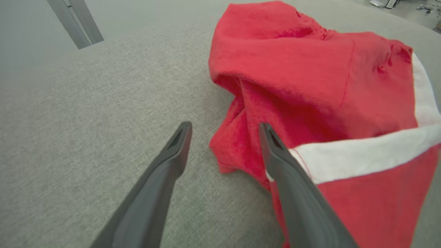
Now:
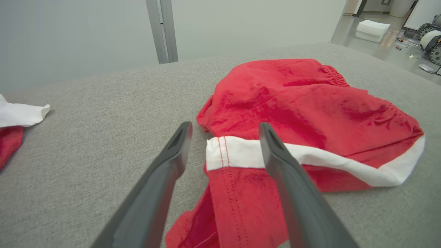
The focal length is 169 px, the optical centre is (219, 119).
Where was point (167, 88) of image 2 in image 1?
[58, 94]
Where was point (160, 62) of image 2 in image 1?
[82, 50]
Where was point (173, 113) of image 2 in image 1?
[62, 137]
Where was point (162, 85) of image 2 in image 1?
[52, 90]
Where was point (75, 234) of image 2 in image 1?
out of view
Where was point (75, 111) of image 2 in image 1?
out of view
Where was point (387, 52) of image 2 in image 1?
out of view
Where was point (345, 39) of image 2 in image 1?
out of view
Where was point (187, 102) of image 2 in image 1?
[86, 111]
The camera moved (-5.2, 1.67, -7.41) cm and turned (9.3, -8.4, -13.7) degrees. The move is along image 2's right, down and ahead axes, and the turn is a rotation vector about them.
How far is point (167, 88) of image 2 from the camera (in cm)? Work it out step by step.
Match in image 1: (58, 94)
Lens distortion: too large to triangulate
Depth ≈ 27.7 cm
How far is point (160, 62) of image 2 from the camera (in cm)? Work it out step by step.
Match in image 1: (82, 50)
Lens distortion: too large to triangulate
Depth ≈ 64.7 cm
